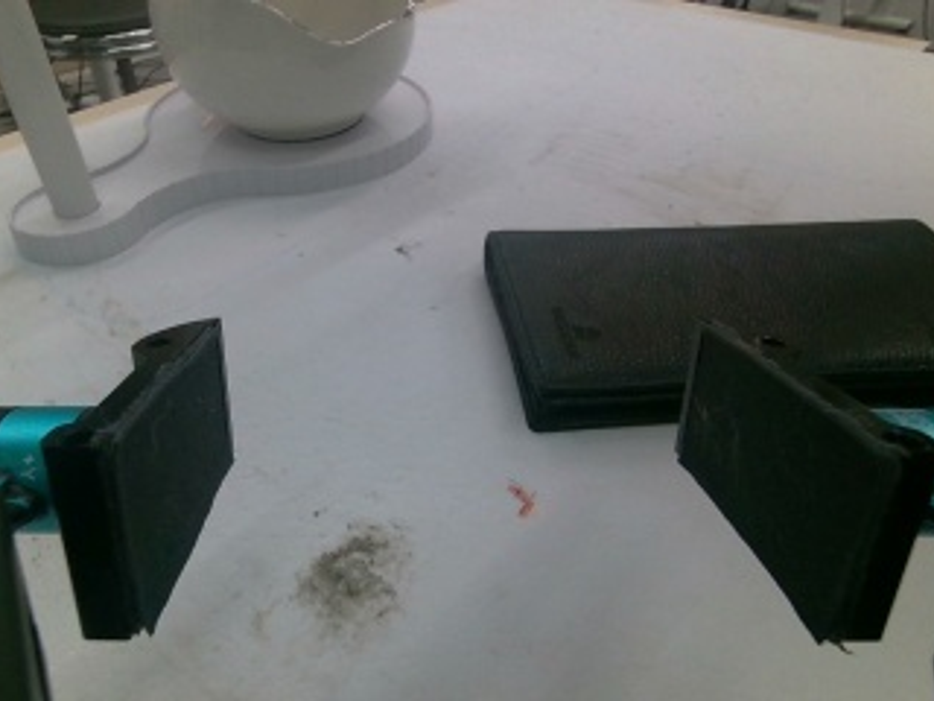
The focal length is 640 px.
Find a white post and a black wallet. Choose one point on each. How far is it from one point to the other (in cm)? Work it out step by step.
White post: at (53, 159), depth ≈ 27.1 cm
Black wallet: at (862, 290), depth ≈ 23.5 cm
Gap in the image plane ≈ 32.8 cm
Depth gap = 27.1 − 23.5 = 3.6 cm
Straight-line distance = √(gap in the image plane² + depth gap²) = √(32.8² + 3.6²) = 33.0 cm
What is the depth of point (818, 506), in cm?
7.5
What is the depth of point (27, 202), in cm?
29.8
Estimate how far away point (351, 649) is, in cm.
15.5
